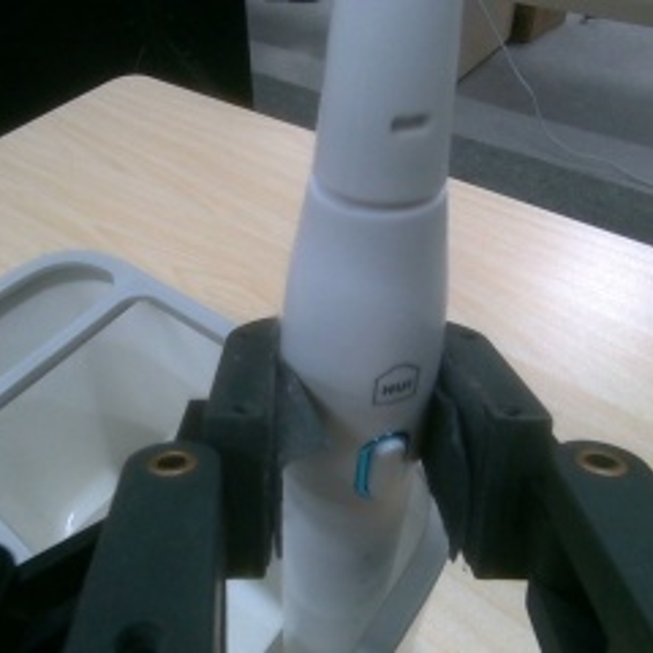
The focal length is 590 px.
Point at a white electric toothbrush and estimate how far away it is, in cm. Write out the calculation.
Position in the image: (371, 273)
Opposite edges: (281, 322), (441, 328)
Size in pixels = √((441 - 281)² + (328 - 322)²) = 160 px
Real size ≈ 2.4 cm
Depth = focal length × real size / size in pixels = 590 × 2.4 / 160 = 8.8 cm
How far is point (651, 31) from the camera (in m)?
2.038
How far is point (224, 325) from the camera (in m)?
0.163
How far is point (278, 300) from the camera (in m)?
0.332
